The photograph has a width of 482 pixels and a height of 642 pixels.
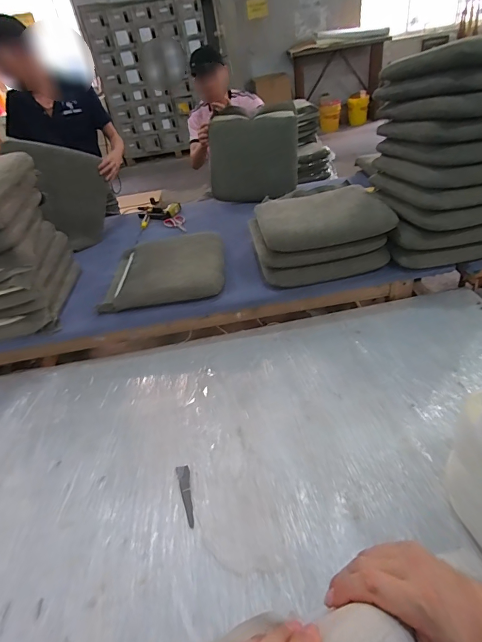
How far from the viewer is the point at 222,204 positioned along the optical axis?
2.037 meters

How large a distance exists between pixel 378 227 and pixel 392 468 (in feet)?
2.470

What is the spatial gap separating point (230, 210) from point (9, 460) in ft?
4.525

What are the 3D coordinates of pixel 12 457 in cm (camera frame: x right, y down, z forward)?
(-64.9, 38.9, 109.2)

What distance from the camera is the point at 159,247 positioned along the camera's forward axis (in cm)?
150.3

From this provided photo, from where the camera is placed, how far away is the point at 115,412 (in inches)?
46.50

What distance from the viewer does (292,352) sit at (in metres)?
1.248

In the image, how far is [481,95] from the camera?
100.6cm

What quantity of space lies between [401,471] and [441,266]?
0.745 metres

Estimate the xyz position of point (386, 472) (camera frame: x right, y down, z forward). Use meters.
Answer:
(0.348, 0.363, 0.902)

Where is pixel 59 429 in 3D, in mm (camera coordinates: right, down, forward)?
(-548, 327, 1155)

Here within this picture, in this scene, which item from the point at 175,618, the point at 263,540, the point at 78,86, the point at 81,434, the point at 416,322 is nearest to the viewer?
the point at 175,618

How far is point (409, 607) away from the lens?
1.018 feet

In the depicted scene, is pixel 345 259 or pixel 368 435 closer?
pixel 368 435

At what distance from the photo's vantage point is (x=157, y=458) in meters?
1.022

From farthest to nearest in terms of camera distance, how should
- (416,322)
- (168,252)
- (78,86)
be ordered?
(78,86), (168,252), (416,322)

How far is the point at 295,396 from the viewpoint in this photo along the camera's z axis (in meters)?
1.106

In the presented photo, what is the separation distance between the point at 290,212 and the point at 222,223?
475 millimetres

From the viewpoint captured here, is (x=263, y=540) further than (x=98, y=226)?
No

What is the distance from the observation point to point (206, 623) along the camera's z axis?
730mm

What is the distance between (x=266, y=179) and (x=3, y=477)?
5.162 feet

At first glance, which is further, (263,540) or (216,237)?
(216,237)

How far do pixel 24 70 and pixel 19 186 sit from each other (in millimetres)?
838
